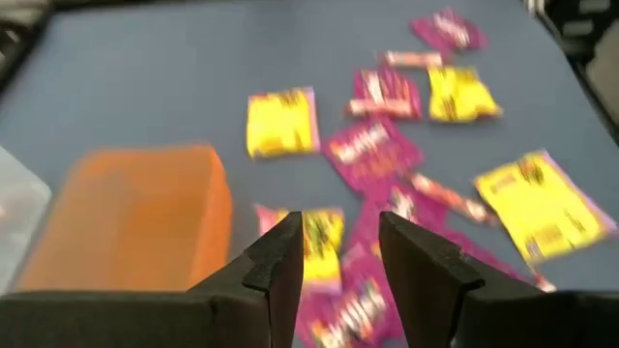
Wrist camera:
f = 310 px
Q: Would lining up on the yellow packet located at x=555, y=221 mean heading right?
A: yes
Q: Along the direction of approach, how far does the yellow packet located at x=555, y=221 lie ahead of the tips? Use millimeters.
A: 135 millimeters from the fingertips.
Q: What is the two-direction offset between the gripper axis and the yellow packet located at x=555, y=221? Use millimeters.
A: Move the gripper 193 millimeters to the right and 68 millimeters down.
